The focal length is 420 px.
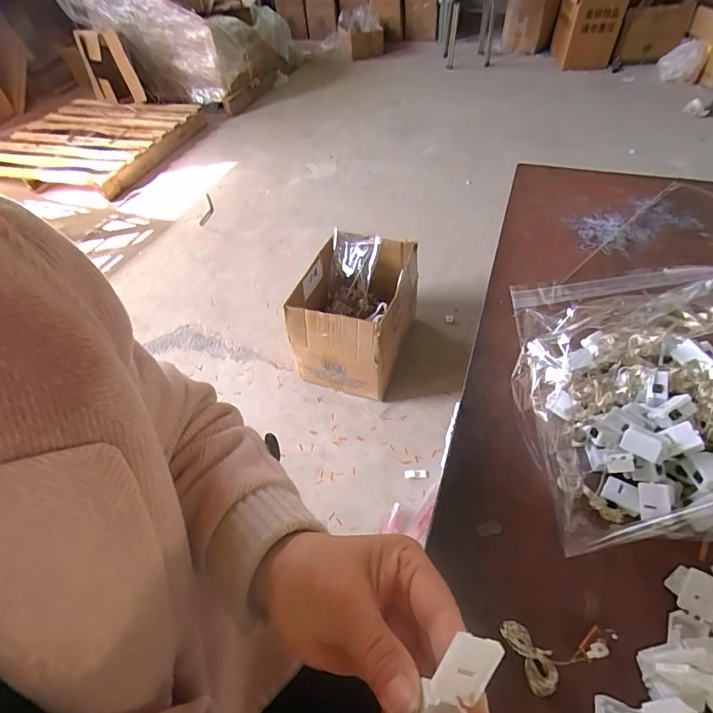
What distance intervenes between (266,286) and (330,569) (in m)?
1.559

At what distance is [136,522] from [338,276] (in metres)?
1.130

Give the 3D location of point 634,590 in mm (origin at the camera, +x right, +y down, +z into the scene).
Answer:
(194, 164, 293)

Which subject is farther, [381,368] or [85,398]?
[381,368]

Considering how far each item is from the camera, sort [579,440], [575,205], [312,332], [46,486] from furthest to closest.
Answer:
1. [312,332]
2. [575,205]
3. [579,440]
4. [46,486]

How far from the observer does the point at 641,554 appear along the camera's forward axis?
30.6 centimetres

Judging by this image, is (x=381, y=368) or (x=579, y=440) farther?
(x=381, y=368)

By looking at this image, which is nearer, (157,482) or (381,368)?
(157,482)

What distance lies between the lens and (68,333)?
207 mm

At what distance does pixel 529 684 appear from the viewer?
0.263 metres

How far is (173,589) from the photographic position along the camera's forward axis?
0.782ft

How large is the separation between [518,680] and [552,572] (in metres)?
0.075

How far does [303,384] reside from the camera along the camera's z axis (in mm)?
1327

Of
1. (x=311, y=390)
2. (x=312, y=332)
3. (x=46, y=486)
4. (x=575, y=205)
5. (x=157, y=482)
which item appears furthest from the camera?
(x=311, y=390)

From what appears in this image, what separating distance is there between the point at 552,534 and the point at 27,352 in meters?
0.357

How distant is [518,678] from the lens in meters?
0.263

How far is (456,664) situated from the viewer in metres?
0.160

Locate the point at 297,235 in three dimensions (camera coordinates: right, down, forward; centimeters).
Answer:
(-24.6, -50.4, 174.1)

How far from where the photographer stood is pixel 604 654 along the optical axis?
0.263 m

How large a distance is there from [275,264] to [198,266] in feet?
1.038

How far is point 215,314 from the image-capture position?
152.0 centimetres

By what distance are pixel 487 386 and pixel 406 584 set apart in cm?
23.7

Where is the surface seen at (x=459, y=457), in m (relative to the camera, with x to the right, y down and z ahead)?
(0.090, 0.088, 0.365)
